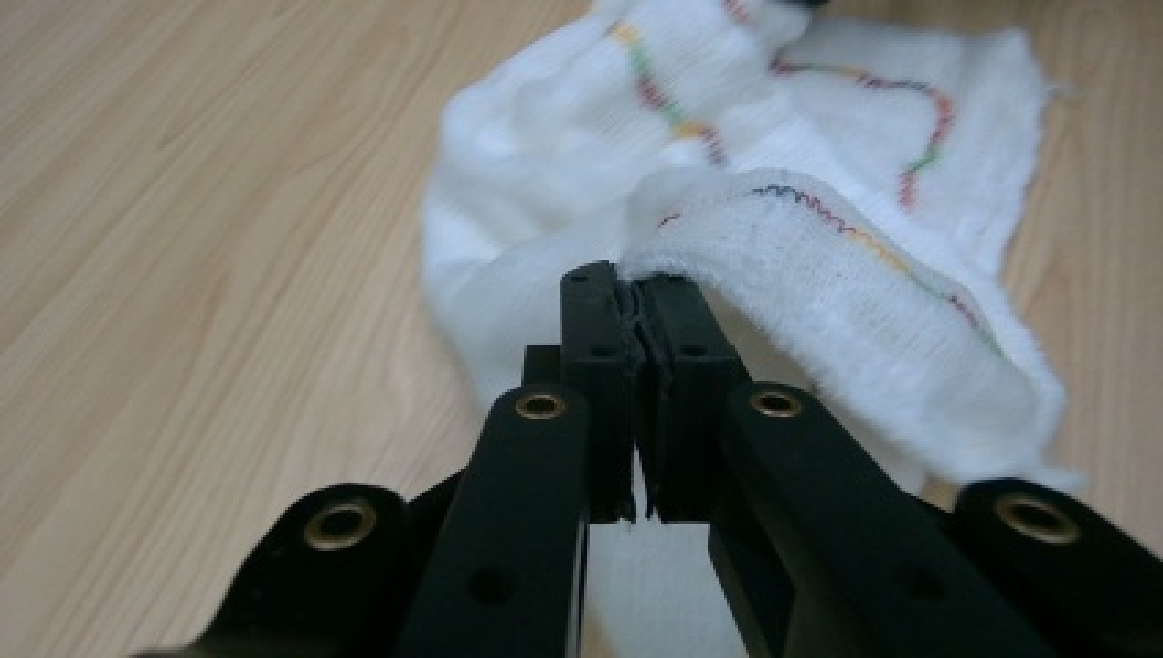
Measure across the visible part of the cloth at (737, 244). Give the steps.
True size ≈ 16.4 cm
Edge pixels: (423, 244), (1005, 244)
Size in pixels = 1005 - 423 = 582 px
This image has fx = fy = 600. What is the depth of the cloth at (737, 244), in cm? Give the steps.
Depth = focal length × true size / size in pixels = 600 × 16.4 / 582 = 16.9 cm
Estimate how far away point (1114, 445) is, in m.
0.139
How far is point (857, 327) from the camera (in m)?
0.098
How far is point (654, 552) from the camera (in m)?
0.141
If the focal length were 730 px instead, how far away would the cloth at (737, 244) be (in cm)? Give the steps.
Depth = focal length × true size / size in pixels = 730 × 16.4 / 582 = 20.6 cm
